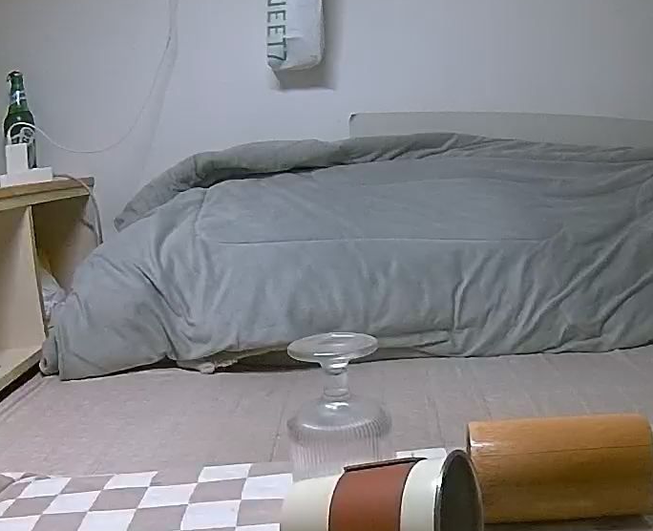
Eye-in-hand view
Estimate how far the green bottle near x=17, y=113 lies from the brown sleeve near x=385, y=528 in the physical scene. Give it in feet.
4.5
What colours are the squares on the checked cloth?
White and greyish-brown
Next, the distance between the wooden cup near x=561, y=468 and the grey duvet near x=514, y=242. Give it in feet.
2.6
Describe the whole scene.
A room with a pale wall has a large grey duvet spread across the back and a wooden shelf unit on the left with a green bottle on top. In front, an upside-down clear glass stands near a cream and brown cylinder lying on its side, with a wooden cylinder to the right. A checked cloth covers part of the surface at the front.
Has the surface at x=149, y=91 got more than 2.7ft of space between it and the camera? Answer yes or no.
Yes
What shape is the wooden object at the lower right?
A cylinder
